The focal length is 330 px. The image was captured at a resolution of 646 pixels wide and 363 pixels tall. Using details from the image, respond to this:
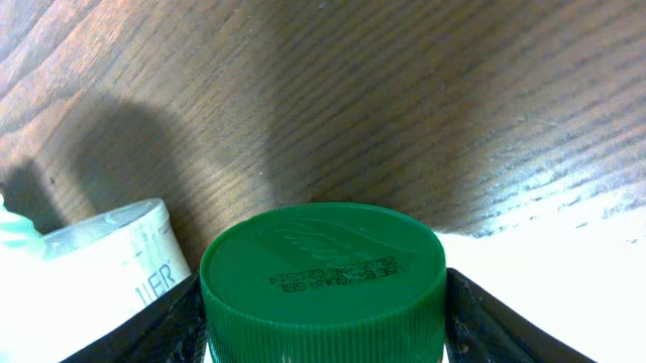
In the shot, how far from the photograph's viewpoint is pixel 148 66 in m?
0.13

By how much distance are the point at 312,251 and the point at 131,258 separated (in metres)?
0.07

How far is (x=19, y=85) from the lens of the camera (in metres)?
0.16

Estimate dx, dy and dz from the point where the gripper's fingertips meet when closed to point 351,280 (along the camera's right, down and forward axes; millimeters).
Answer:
(8, -12, -19)

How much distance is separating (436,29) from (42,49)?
172 mm

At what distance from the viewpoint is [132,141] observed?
0.488 ft

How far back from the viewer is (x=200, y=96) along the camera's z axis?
13.0 cm

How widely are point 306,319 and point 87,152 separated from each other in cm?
15.4

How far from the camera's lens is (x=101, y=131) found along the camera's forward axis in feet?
0.50

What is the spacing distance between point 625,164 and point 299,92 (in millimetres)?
99

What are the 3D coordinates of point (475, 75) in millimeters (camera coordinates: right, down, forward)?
(46, -31, 96)

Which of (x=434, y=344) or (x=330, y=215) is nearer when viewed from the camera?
(x=434, y=344)

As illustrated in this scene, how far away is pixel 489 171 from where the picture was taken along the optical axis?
0.337 ft

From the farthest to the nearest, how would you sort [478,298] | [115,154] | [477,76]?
1. [115,154]
2. [477,76]
3. [478,298]

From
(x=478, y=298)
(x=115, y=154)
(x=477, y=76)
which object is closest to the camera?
(x=478, y=298)

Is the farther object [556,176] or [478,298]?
[556,176]

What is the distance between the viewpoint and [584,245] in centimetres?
10.0

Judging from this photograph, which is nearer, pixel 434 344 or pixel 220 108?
pixel 434 344

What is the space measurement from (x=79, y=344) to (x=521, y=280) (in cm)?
14.1

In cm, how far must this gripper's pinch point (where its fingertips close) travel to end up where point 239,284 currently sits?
2.8

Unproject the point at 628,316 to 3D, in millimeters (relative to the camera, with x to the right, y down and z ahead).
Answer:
(96, 43, 102)

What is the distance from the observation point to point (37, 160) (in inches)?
6.93

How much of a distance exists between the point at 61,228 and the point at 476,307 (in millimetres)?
217

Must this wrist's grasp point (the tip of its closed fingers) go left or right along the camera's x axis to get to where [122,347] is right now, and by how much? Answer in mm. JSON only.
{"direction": "left", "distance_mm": 34}

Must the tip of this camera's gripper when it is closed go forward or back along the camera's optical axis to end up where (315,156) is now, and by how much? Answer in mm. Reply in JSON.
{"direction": "forward", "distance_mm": 26}

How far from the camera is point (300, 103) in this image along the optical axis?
0.12m

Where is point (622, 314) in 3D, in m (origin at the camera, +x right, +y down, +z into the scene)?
(0.095, 0.042, 0.102)
